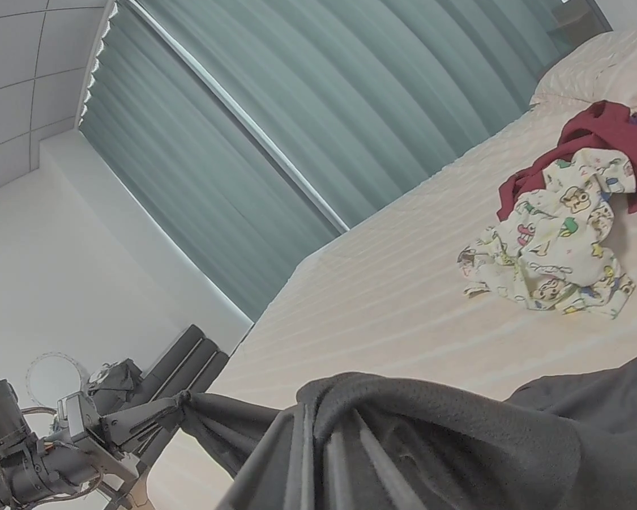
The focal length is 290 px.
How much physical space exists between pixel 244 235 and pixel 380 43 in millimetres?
1697

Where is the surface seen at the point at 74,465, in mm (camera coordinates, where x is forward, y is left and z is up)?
(177, 218, -190)

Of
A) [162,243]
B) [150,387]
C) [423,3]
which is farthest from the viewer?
[162,243]

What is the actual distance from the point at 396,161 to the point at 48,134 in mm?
3249

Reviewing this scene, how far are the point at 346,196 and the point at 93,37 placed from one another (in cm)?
251.2

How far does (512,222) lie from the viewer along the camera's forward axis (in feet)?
1.483

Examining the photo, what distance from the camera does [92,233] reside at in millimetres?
2406

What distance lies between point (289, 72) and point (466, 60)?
97.5 cm

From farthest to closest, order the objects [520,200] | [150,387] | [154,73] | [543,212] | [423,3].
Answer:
[150,387], [154,73], [423,3], [520,200], [543,212]

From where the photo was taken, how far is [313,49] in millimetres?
1426

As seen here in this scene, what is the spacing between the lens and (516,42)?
3.516 ft

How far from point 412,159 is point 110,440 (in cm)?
171.9

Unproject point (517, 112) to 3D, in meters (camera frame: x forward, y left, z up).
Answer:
(1.245, -1.027, 0.726)

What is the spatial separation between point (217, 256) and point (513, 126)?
2.454 metres

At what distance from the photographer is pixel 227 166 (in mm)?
2054

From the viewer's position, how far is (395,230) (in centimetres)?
109.2

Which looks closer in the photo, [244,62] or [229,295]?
[244,62]

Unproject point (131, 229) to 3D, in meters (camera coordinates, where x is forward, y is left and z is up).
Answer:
(2.512, 1.803, 0.243)

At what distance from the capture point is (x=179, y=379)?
2.213 meters

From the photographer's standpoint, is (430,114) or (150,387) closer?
(430,114)

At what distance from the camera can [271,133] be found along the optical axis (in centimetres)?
180.1

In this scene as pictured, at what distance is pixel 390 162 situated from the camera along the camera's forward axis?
1645 millimetres

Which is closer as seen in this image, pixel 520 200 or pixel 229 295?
pixel 520 200
